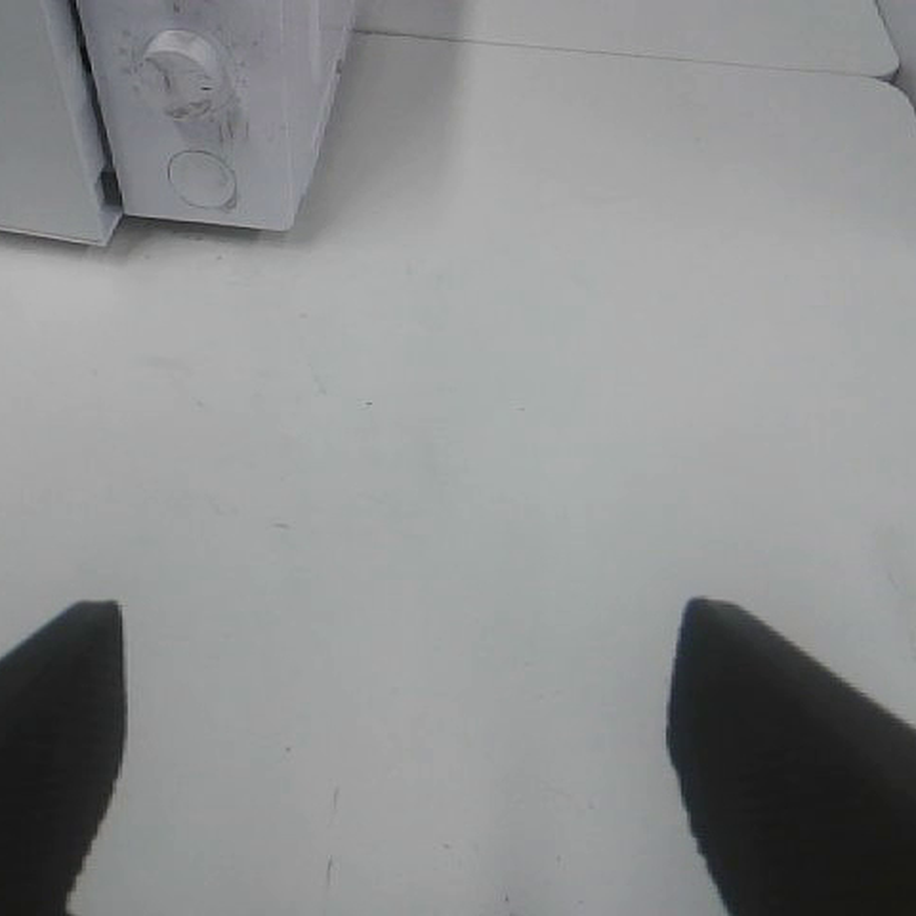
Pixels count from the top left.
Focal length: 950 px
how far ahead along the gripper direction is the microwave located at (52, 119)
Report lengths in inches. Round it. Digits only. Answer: 16
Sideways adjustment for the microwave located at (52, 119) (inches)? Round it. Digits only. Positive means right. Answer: -7
